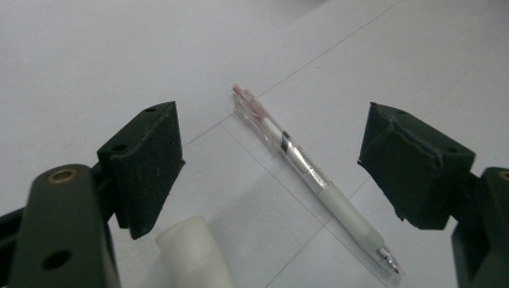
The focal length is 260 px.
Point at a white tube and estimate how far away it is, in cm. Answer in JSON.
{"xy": [193, 259], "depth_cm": 11.1}
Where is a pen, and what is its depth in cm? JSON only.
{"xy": [366, 237], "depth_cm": 13.5}
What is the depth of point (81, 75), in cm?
19.6
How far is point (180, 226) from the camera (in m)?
0.12
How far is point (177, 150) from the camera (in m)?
0.11
